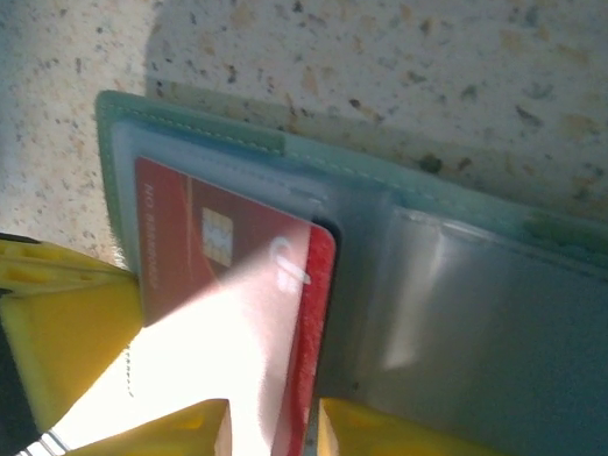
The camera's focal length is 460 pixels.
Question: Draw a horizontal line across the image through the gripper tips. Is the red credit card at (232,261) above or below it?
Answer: above

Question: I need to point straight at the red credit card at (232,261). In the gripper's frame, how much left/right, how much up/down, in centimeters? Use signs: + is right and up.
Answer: (-0.9, 3.0)

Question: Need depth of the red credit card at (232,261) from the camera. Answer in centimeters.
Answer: 9.2

